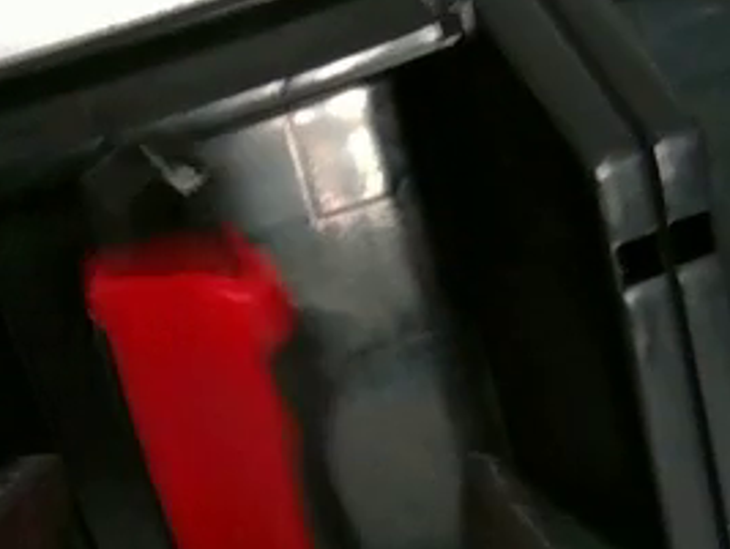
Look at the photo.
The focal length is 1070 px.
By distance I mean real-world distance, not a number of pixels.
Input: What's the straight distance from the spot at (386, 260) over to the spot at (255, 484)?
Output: 6.8 cm
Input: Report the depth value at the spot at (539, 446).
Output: 22.4 cm
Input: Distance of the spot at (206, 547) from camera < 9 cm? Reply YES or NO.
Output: NO
